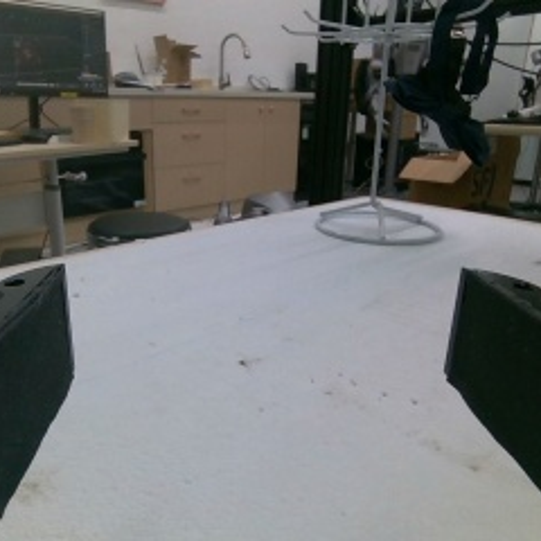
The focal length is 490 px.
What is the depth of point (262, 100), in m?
3.375
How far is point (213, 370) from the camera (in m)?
0.264
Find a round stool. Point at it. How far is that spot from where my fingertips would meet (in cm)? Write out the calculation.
Where the fingertips would meet: pixel (253, 302), depth ≈ 11.4 cm
Round stool: pixel (138, 226), depth ≈ 148.2 cm
Ahead = object depth - fingertip depth = 148.2 - 11.4 = 136.8 cm
Right of the fingertips ≈ -23.2 cm
Down from the fingertips ≈ -14.0 cm
Straight-line distance = √(ahead² + right² + down²) = √(136.8² + (-23.2)² + (-14.0)²) = 139.5 cm
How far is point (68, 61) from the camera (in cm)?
186.9
